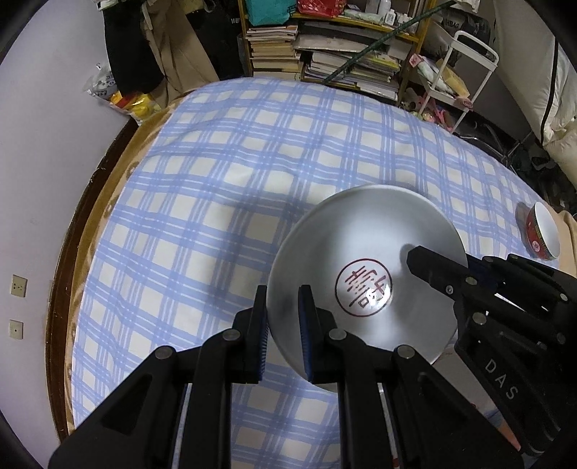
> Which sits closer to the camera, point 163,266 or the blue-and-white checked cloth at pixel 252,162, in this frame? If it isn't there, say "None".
point 163,266
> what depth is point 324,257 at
13.4 centimeters
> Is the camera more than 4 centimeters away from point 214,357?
yes
